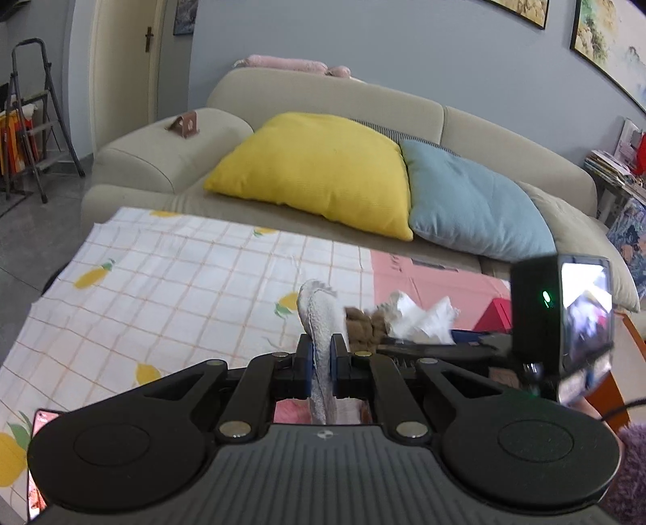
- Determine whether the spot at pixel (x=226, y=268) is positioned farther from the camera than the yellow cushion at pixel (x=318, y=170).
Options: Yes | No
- No
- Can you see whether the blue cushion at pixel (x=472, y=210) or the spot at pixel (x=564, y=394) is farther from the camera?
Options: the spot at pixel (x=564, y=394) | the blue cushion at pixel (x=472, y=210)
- the blue cushion at pixel (x=472, y=210)
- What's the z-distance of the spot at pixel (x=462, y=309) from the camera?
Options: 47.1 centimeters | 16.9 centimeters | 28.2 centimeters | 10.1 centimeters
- 47.1 centimeters
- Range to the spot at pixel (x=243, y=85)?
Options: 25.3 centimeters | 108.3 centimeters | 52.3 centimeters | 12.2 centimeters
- 108.3 centimeters
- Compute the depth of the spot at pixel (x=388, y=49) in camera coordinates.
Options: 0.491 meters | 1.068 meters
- 1.068 meters
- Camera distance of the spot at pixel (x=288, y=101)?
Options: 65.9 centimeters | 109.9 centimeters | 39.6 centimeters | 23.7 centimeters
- 109.9 centimeters
